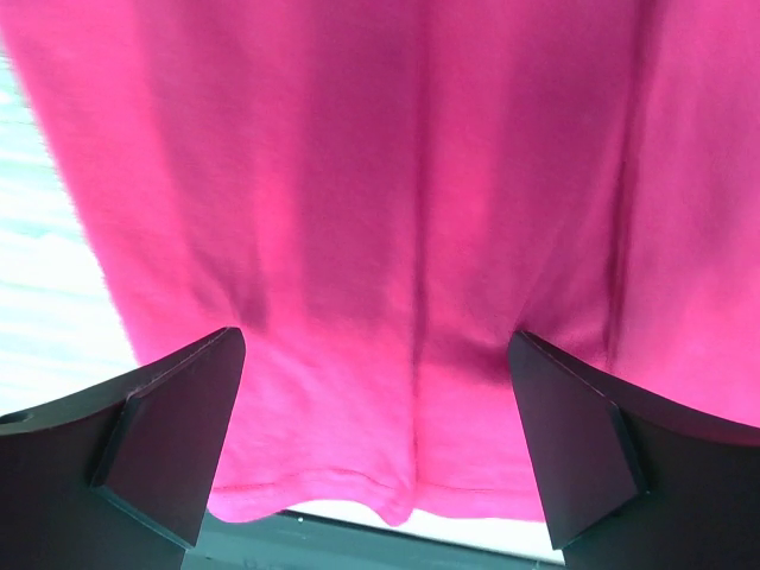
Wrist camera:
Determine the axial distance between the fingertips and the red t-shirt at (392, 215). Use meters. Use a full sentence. Measured along the approach axis, the fingertips are short of the red t-shirt at (392, 215) by 0.014 m.
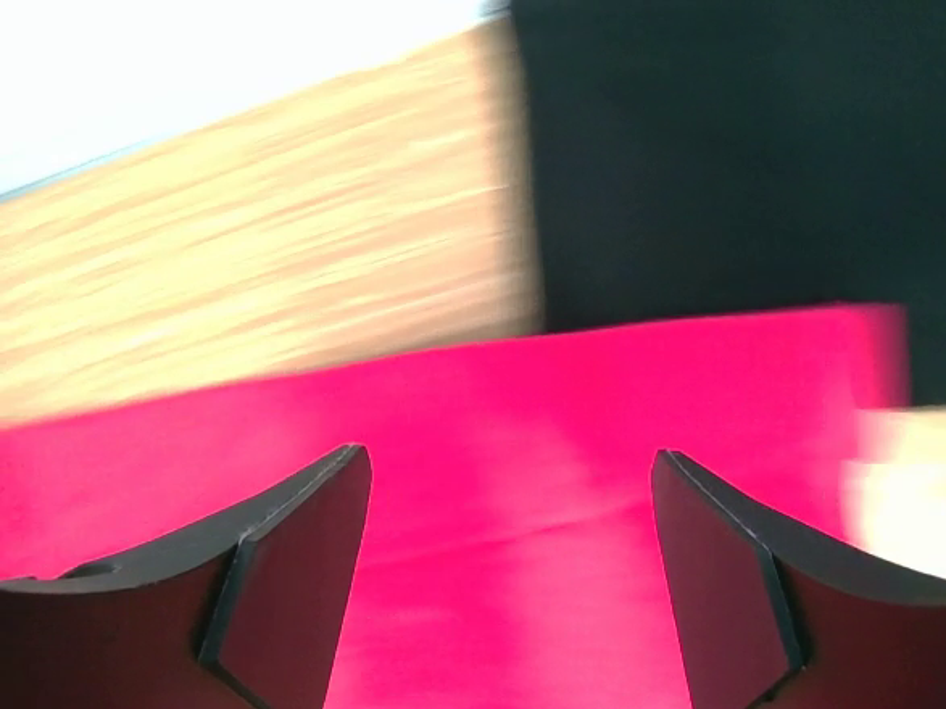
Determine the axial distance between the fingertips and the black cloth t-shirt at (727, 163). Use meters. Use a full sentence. Measured along the approach axis, the fingertips are short of the black cloth t-shirt at (727, 163) by 0.158 m.
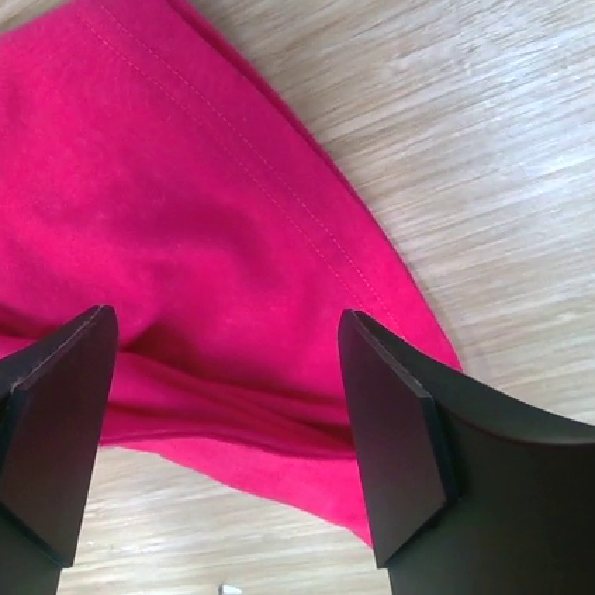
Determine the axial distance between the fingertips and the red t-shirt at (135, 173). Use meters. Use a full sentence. Measured along the approach axis, the fingertips are short of the red t-shirt at (135, 173) by 0.055 m.
